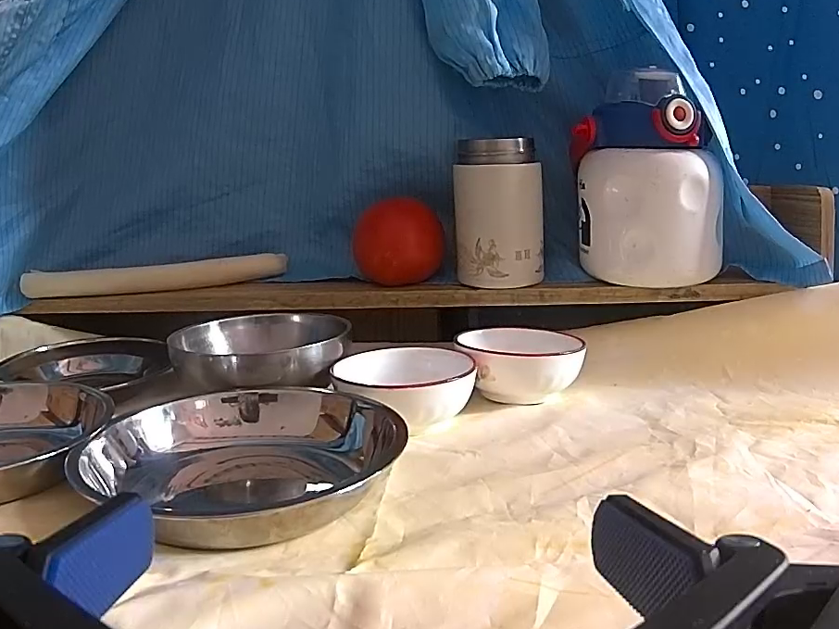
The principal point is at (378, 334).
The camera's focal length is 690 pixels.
[request] Taking the camera as the origin, where is the white flask? Express it as x, y, z in cm along x right, y up, z forward.
[reply] 9.2, 8.7, 48.6
[request] From the gripper camera's point of view, where exactly is the white bottle? Please answer with x, y, z in cm using the axes x right, y up, z forward.
[reply] 19.2, 9.7, 44.5
